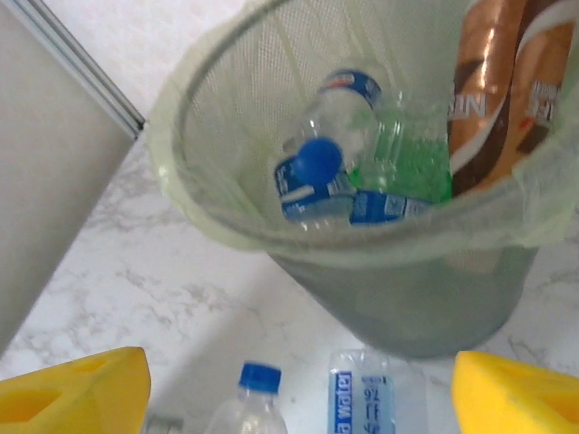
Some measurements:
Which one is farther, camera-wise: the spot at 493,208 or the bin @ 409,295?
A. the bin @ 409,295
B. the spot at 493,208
A.
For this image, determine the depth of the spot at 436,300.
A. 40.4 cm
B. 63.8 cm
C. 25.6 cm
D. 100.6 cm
C.
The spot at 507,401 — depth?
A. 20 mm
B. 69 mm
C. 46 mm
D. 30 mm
B.
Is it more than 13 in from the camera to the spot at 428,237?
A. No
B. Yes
A.
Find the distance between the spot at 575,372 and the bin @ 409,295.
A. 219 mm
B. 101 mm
A.
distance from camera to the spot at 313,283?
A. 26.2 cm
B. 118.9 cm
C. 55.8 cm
A.
